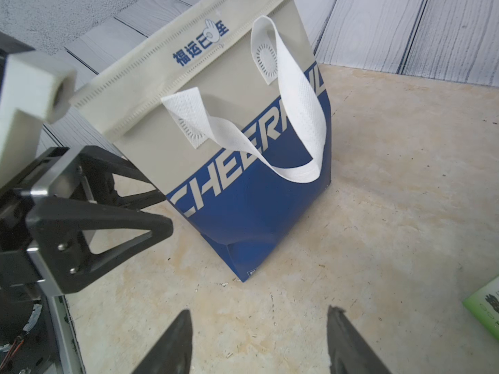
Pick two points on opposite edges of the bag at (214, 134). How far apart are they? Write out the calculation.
Physical size ≈ 18.3 cm
Edge pixels: (158, 188), (309, 44)
Size in the image = √((309 − 158)² + (188 − 44)²) = 209 px
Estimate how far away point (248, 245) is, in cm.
26.3
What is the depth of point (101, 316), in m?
0.33
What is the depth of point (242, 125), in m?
0.20
